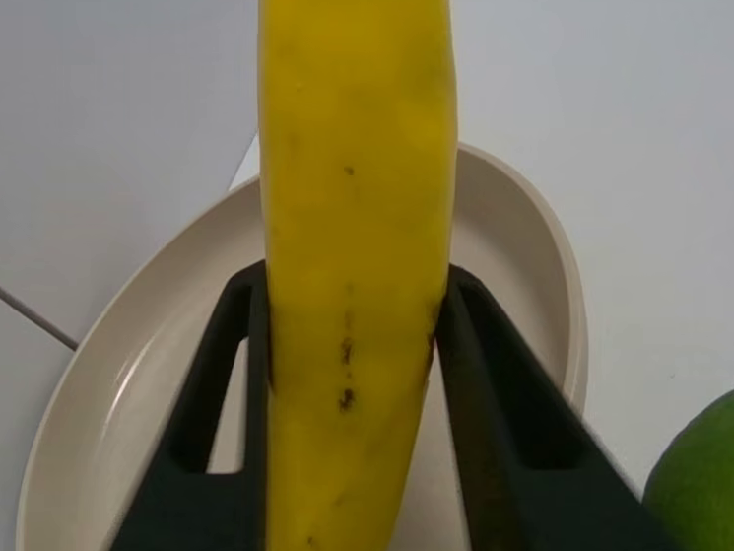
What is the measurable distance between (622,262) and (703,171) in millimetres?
41

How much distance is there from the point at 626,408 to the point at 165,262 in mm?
196

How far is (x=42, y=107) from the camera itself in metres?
0.264

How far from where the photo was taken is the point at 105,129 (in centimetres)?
28.9

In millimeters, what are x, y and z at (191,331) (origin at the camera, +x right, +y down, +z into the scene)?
(-79, 25, 278)

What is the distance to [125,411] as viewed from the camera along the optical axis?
263 mm

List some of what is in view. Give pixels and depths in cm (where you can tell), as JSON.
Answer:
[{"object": "banana", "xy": [356, 186]}, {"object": "plate", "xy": [129, 374], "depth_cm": 27.1}]

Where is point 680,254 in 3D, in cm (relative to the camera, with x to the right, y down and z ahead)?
(9.3, -0.6, 20.3)

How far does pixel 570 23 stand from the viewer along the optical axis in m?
0.295

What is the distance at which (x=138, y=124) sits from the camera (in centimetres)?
30.3

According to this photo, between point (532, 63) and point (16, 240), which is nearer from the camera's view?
point (16, 240)

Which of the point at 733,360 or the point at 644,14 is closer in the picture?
the point at 733,360

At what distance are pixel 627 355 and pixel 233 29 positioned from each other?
27.5cm

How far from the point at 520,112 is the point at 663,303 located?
4.48 inches

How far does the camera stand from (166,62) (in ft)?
1.041

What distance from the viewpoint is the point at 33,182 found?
0.860ft

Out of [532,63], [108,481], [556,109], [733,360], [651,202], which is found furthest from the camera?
[532,63]

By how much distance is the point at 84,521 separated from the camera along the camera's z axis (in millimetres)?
235
